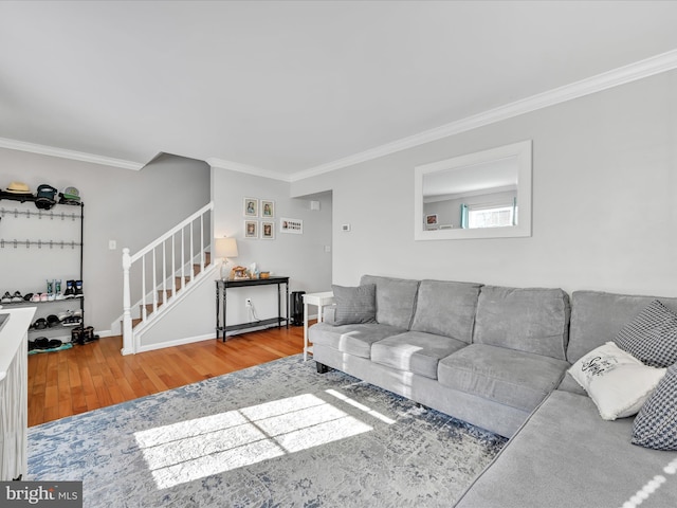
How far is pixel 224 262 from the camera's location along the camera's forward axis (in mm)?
4453

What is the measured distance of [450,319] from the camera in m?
2.70

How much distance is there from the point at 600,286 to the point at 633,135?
41.3 inches

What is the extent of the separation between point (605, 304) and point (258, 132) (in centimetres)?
325

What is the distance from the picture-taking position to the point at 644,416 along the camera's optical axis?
1.22 meters

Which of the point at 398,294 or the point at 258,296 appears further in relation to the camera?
the point at 258,296

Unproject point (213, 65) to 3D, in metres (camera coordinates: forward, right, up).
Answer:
(2.10, -0.83, 1.24)

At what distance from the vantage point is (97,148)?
3838mm

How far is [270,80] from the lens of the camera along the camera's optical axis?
2295mm

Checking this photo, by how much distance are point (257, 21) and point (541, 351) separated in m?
2.70

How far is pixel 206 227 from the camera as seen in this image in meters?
5.24

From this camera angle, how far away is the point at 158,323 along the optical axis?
3.87m

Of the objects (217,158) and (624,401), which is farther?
(217,158)

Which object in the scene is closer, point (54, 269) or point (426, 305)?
point (426, 305)

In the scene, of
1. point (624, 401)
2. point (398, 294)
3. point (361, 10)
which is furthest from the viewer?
point (398, 294)

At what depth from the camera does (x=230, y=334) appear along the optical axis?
445cm

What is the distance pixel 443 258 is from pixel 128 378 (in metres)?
3.19

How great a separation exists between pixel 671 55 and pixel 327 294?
10.4 ft

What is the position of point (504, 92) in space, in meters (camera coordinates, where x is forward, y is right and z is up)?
(2.47, 1.28, 1.25)

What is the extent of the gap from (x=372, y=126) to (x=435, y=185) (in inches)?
33.9

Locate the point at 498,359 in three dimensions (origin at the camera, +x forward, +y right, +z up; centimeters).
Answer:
(207, 104, -68)

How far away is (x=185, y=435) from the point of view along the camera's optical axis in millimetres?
2025

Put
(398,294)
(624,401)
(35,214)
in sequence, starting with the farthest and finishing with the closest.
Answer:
(35,214)
(398,294)
(624,401)
